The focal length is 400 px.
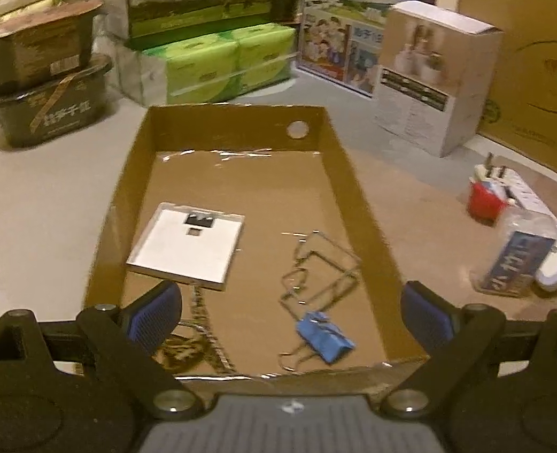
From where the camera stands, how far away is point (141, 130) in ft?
1.311

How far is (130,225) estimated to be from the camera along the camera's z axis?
35.0 cm

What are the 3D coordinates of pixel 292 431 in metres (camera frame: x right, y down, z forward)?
(0.002, 0.032, 0.056)

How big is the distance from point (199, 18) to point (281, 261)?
41.5cm

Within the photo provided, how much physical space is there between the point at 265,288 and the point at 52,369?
0.897ft

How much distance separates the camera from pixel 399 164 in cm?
49.5

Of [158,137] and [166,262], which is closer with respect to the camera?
[166,262]

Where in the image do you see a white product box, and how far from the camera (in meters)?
[436, 75], 0.459 meters

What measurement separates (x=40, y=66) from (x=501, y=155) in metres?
0.676

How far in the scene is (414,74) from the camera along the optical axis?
19.01 inches

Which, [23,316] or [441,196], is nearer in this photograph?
[23,316]

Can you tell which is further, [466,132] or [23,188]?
[466,132]

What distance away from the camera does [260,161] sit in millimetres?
473

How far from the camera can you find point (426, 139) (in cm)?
51.7

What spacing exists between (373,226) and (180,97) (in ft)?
1.149

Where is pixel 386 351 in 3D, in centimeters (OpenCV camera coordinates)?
(8.2, 9.8, 29.1)

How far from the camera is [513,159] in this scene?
530 mm

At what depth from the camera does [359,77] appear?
0.641 metres

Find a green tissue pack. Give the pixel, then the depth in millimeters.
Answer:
(217, 64), 545 millimeters
